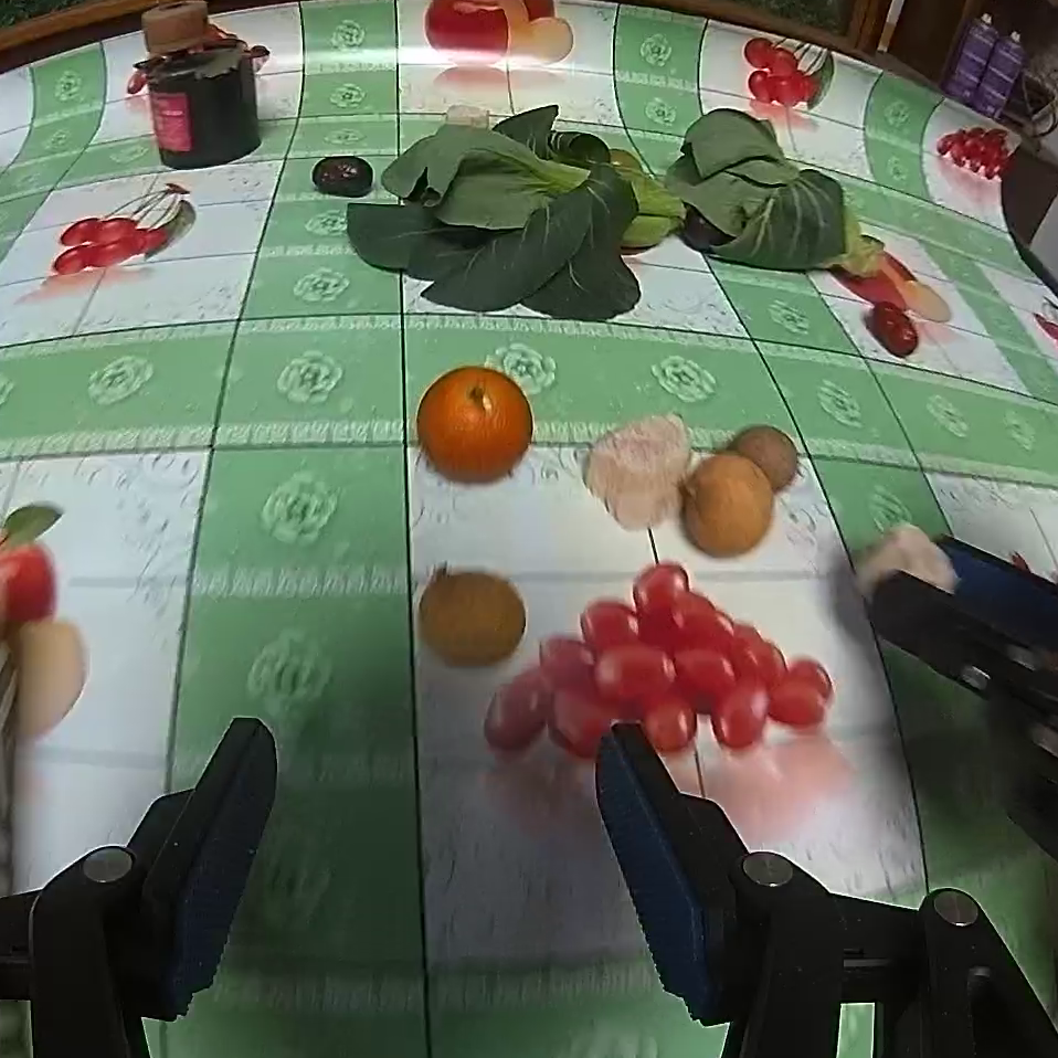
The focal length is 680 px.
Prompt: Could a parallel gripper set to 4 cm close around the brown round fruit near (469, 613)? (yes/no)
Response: yes

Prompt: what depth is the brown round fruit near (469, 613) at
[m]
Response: 0.153 m

